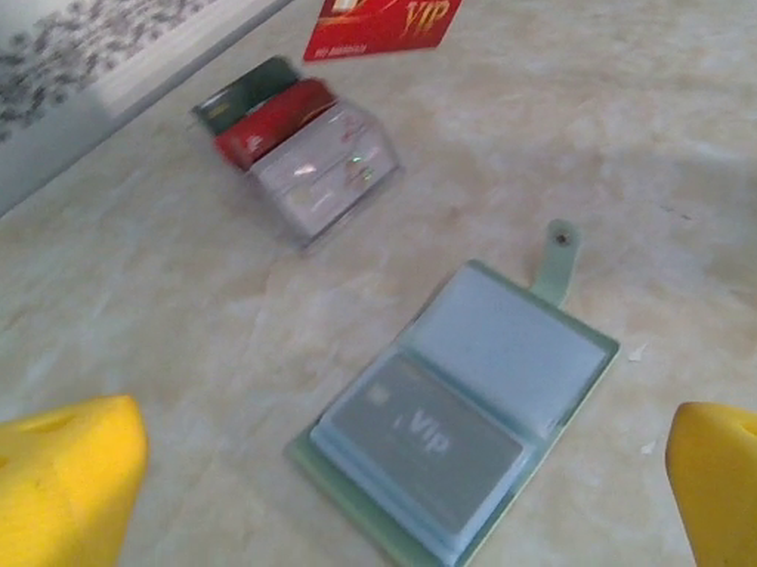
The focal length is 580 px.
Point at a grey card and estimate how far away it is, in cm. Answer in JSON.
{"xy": [419, 434], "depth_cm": 29.1}
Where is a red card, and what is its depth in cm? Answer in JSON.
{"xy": [389, 6], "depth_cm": 22.1}
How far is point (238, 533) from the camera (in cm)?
28.2
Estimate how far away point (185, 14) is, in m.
0.615
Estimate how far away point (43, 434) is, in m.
0.077
